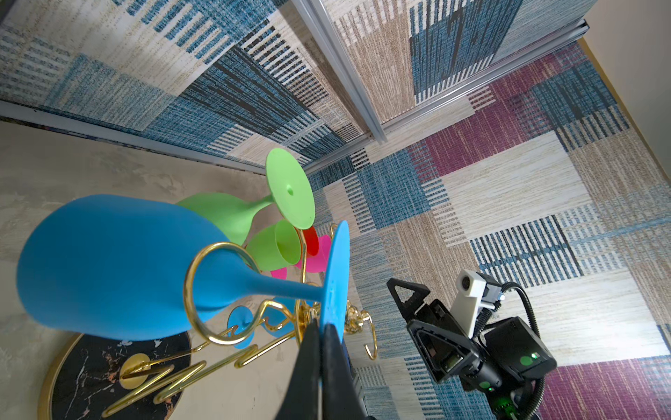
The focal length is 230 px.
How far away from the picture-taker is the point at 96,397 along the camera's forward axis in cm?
26.4

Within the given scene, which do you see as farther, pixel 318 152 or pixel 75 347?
pixel 318 152

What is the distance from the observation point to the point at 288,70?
45.2cm

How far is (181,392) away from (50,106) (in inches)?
17.22

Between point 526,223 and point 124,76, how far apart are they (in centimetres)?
95.6

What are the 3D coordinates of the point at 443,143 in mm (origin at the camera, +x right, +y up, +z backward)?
(394, 181, -763)

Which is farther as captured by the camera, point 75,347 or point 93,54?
point 93,54

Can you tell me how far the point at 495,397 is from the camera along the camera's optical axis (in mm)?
366

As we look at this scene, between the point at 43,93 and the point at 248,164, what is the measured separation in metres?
0.436

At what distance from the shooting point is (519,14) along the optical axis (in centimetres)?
50.3

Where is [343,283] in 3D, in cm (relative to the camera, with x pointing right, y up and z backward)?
(1.0, -3.8, -12.0)

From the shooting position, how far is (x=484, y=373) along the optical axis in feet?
1.187

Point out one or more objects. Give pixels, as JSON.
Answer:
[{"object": "blue wine glass", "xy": [108, 269]}]

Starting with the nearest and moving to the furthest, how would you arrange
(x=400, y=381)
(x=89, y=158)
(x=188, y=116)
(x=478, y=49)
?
(x=89, y=158), (x=188, y=116), (x=478, y=49), (x=400, y=381)

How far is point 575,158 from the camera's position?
628 mm

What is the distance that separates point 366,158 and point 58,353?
2.693 ft

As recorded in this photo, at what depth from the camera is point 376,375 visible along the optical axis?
83.3 cm

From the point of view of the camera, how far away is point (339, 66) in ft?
1.294
